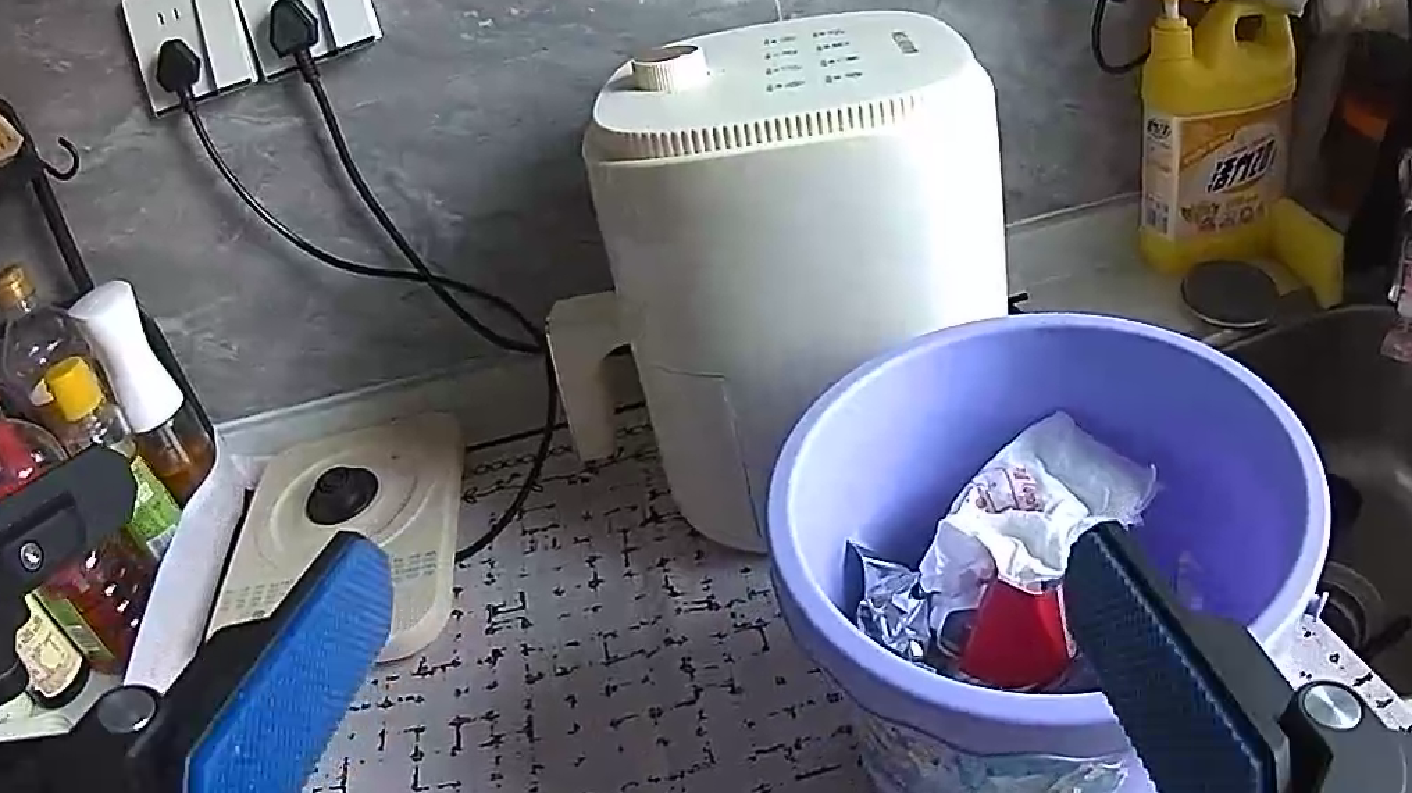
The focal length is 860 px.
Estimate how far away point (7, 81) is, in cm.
44.7
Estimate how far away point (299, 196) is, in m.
0.54
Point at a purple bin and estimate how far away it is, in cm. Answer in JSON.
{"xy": [1252, 553], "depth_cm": 26.1}
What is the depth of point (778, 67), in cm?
41.5
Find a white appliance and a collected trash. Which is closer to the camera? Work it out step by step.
White appliance: pixel (797, 190), depth ≈ 35.4 cm
Collected trash: pixel (974, 610), depth ≈ 29.7 cm
Depths: 29.7 < 35.4
Closer: collected trash
